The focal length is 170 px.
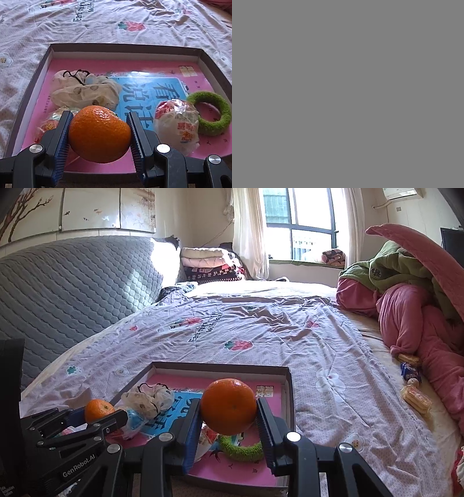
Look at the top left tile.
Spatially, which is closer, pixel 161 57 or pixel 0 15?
pixel 161 57

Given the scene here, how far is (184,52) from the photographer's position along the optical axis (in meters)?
0.32

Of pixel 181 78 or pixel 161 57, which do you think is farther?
pixel 161 57

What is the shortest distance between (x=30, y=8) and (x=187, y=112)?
19.97 inches

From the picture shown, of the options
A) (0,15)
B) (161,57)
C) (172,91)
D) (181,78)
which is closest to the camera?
(172,91)

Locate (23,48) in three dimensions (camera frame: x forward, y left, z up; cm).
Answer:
(30.5, 18.7, 8.8)

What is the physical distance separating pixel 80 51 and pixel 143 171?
0.27 meters

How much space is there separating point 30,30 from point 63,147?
0.36m

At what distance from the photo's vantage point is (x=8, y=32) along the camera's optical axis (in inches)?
13.21

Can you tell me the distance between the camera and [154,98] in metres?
0.25

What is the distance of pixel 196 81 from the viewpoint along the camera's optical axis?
0.28 metres

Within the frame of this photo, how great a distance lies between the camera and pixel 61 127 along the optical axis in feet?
0.31

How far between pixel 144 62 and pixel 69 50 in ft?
0.46

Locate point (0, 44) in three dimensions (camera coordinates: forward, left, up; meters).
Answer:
(0.298, 0.247, 0.099)

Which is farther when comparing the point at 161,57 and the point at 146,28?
the point at 146,28

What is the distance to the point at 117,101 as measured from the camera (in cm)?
18.8

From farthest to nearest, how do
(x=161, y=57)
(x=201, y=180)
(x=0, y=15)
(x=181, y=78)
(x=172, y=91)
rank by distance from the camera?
(x=0, y=15)
(x=161, y=57)
(x=181, y=78)
(x=172, y=91)
(x=201, y=180)

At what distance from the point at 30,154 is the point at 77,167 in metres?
0.11

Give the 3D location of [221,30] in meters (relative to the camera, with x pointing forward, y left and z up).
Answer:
(0.462, -0.352, 0.193)

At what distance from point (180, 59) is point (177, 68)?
29 mm

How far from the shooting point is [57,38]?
0.35 m

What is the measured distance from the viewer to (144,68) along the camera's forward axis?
0.994 feet

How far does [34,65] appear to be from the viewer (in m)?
0.28
